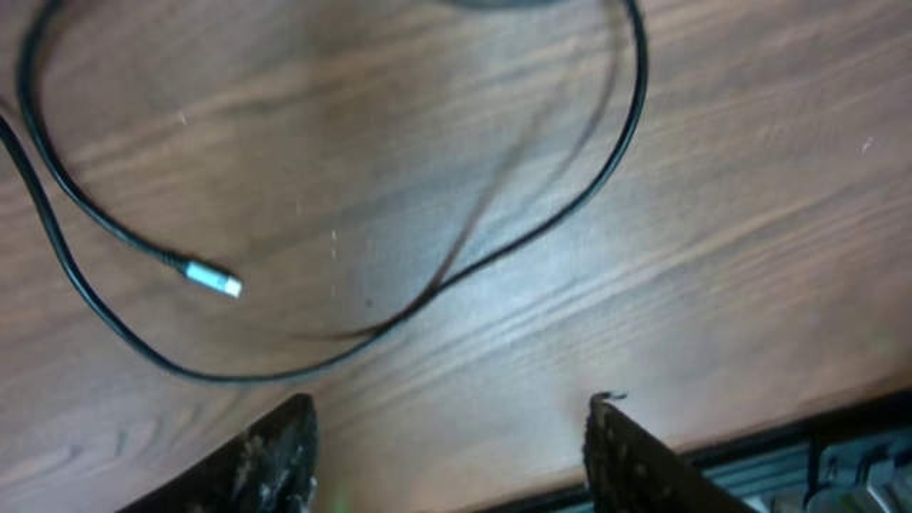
In the left-right direction, how far is the silver-tipped connector from the fingers? Tell me briefly. Approximately 13.8 cm to the left.
how far forward must the claw go to be level with the silver-tipped connector
Tell me briefly. Something like 14.9 cm.
